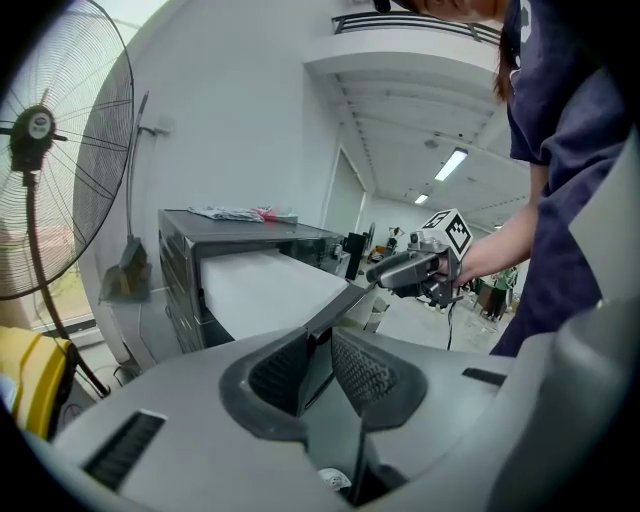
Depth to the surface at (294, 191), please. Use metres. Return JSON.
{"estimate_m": 1.59}
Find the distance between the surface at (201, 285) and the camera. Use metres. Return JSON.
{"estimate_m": 0.21}
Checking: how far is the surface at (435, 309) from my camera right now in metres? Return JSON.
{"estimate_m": 2.80}
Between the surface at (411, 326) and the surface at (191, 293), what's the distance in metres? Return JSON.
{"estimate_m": 2.78}
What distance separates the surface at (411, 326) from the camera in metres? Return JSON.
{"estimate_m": 2.08}
